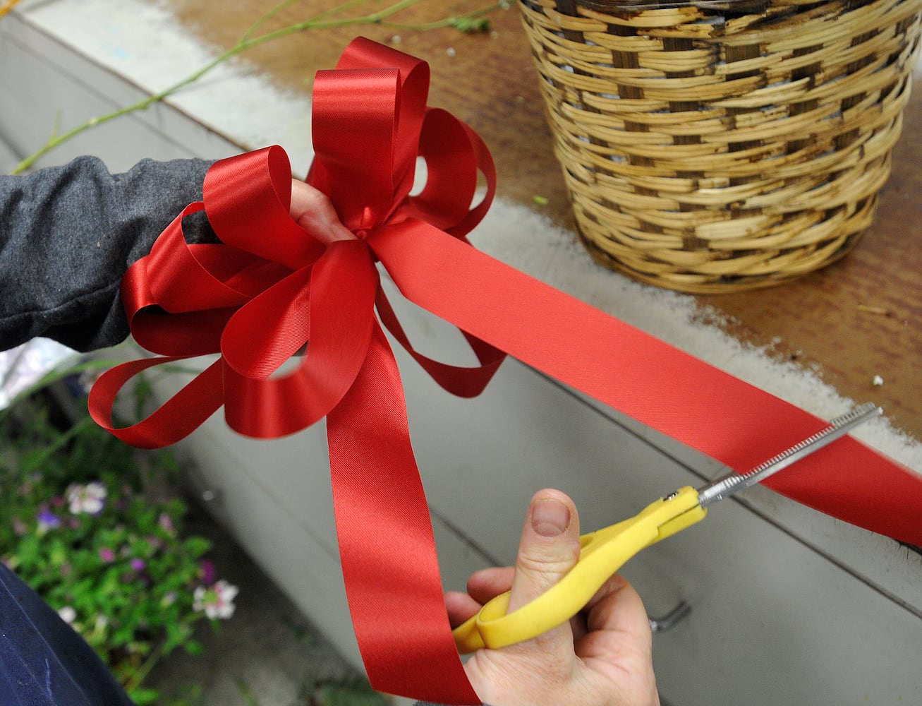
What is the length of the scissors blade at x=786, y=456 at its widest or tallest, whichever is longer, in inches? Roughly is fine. The real-world length of the scissors blade at x=786, y=456 comes to approximately 3 inches.
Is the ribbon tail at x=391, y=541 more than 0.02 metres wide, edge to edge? yes
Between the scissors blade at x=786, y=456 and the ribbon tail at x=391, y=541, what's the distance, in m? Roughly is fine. The segment joining the scissors blade at x=786, y=456 and the ribbon tail at x=391, y=541 has a length of 0.17 metres.
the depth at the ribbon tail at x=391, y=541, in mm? The ribbon tail at x=391, y=541 sits 525 millimetres from the camera.
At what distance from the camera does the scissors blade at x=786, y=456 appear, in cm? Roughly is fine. Measured from the camera, the scissors blade at x=786, y=456 is 51 centimetres away.
